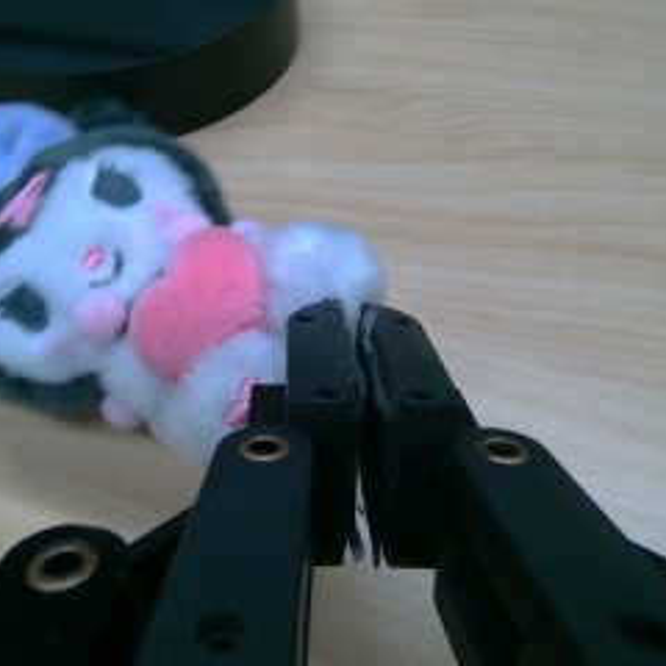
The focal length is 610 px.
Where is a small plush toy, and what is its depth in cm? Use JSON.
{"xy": [106, 301], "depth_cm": 11.1}
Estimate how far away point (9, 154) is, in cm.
16.0
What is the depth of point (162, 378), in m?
0.11
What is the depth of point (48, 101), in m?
0.20
